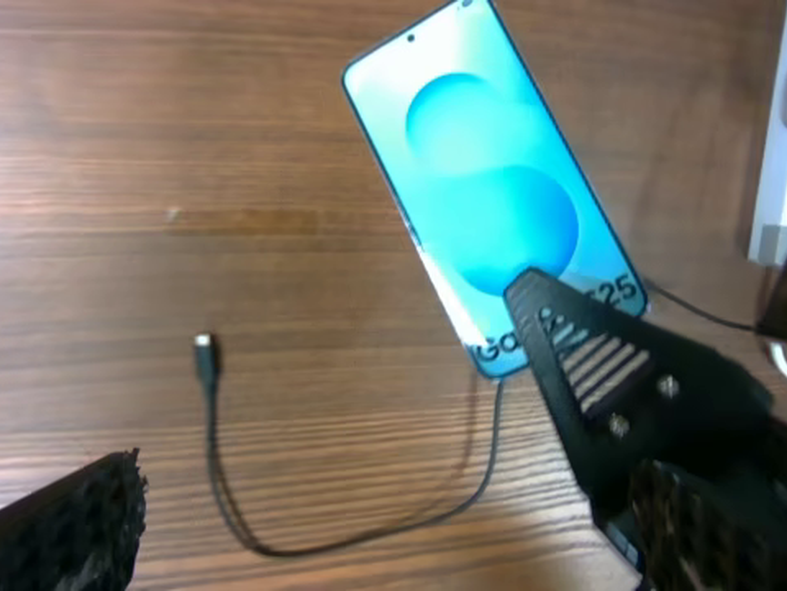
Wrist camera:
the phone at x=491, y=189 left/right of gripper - Right.
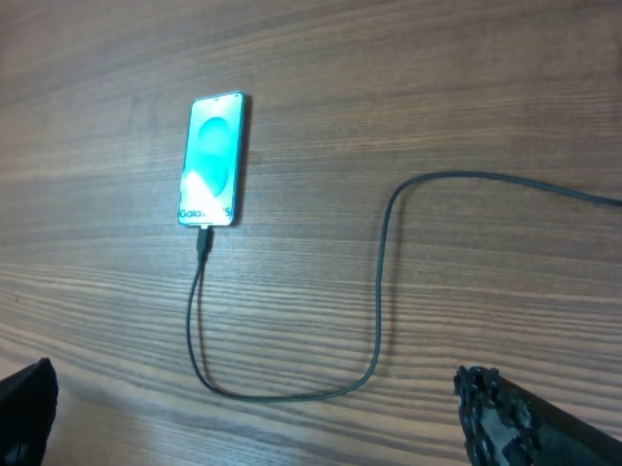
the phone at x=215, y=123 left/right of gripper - Left.
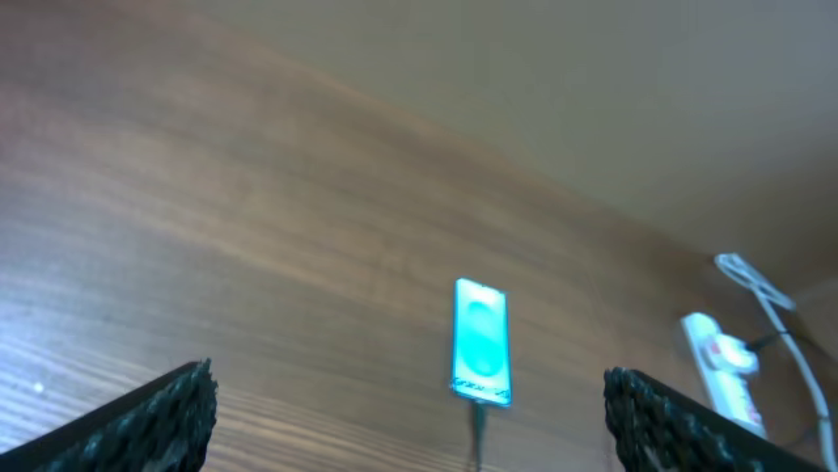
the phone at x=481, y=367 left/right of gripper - Right.
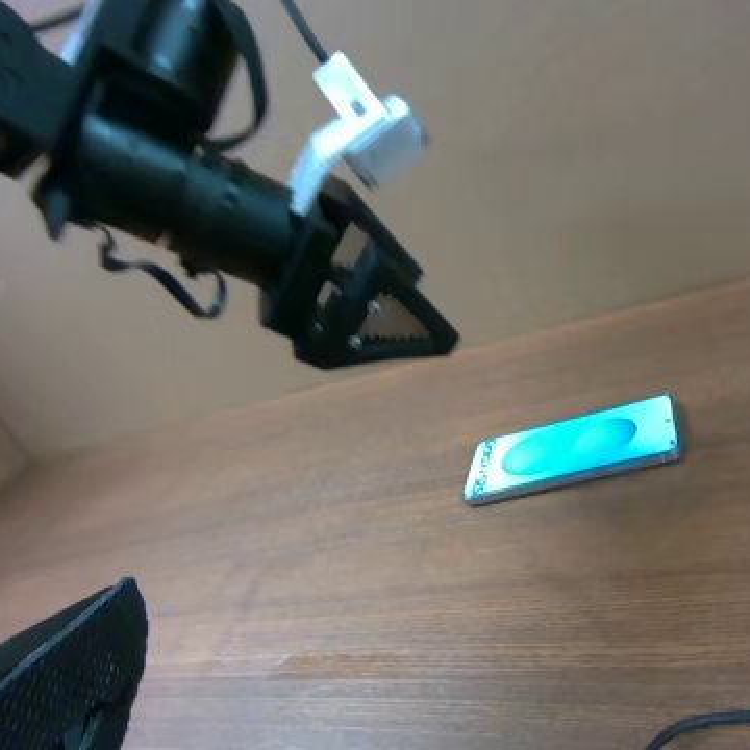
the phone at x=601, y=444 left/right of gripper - Right.
